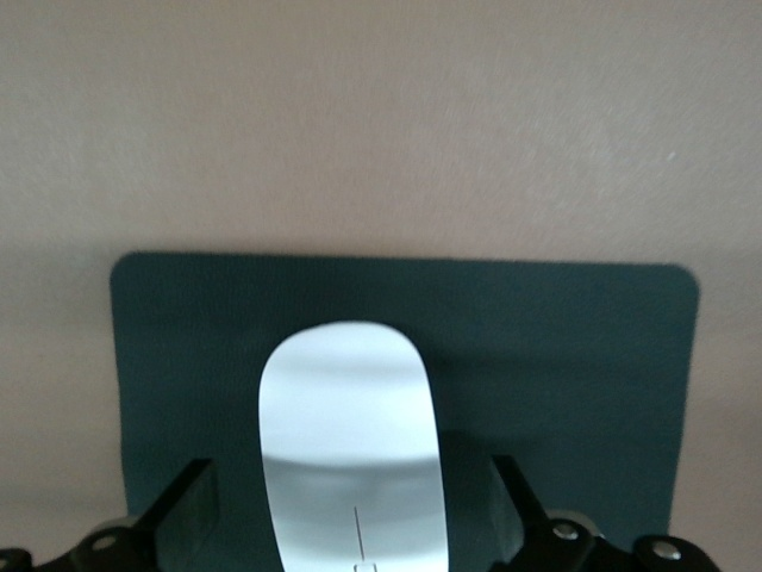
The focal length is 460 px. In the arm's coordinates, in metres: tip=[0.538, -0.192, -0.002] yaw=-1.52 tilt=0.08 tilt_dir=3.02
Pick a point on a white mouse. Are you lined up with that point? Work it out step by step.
White mouse: at (350, 429)
Where the gripper would land: (355, 465)
Gap right in the image ≈ 0.000 m
Gap up in the image ≈ 0.016 m
Image right, in the arm's axes = (cos(yaw), sin(yaw)) = (cos(-1.52), sin(-1.52)) = (0.051, -0.999)
Image up, in the arm's axes = (-sin(yaw), cos(yaw)) = (0.999, 0.051)
Move = gap right × image right + gap up × image up = 0.000 × (0.051, -0.999) + 0.016 × (0.999, 0.051) = (0.016, 0.001) m
Goal = tip + move = (0.538, -0.192) + (0.016, 0.001) = (0.554, -0.191) m
Distance to move = √(0.016² + 0.001²) = 0.016 m
Lined up (within 0.02 m)? 0.016 < 0.02, so yes
